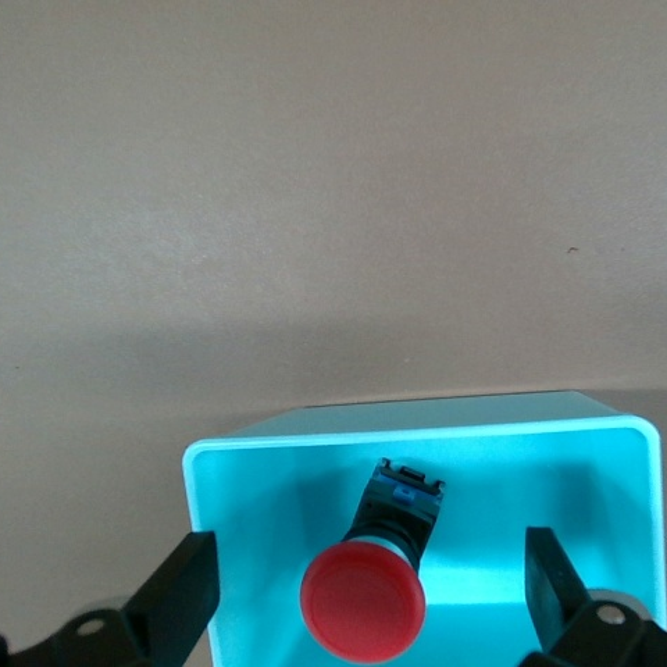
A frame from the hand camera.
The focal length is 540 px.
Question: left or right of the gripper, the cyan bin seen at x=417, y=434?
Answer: right

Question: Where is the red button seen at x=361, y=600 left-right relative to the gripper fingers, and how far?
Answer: 0.3 cm to the left

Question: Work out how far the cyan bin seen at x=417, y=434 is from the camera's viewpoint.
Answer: ~16.0 cm

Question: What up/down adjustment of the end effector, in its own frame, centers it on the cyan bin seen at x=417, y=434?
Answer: 3.4 cm up

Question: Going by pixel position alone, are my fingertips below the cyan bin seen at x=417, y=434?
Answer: yes

